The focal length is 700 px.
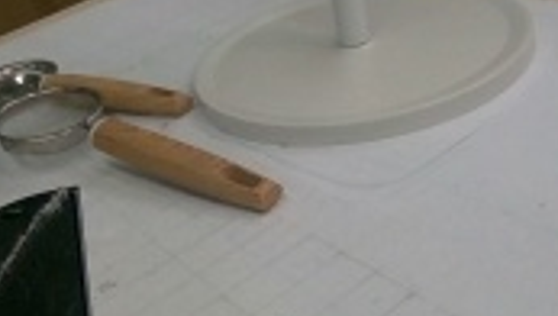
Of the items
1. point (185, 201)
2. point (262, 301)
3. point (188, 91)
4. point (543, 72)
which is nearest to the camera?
point (262, 301)

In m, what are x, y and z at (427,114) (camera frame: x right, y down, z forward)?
(0.074, -0.021, 0.355)

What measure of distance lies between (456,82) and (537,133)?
0.054 metres

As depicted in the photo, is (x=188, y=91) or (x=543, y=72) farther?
(x=188, y=91)

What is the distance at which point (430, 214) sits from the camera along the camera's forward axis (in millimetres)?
295

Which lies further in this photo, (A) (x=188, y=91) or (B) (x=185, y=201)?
(A) (x=188, y=91)

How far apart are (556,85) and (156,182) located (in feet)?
0.697

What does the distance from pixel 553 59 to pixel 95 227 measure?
0.261 meters

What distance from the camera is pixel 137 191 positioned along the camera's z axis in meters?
0.364

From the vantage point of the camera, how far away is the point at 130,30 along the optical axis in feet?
1.974

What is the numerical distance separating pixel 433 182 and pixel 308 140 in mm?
76

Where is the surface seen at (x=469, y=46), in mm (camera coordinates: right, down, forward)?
(106, -62, 400)

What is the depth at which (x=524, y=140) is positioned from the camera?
12.97 inches

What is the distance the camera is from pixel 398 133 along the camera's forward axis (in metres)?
0.356

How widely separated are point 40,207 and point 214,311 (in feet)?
0.611

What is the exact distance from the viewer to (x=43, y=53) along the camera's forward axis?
1.974ft

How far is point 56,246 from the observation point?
0.093 metres

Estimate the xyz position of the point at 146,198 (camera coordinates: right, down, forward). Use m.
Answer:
(-0.068, 0.021, 0.356)

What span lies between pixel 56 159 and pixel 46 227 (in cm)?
34.3

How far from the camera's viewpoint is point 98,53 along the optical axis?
57.0cm

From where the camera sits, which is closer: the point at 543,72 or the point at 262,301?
the point at 262,301

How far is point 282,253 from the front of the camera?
0.294 metres

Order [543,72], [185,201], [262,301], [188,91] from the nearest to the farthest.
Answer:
[262,301] < [185,201] < [543,72] < [188,91]
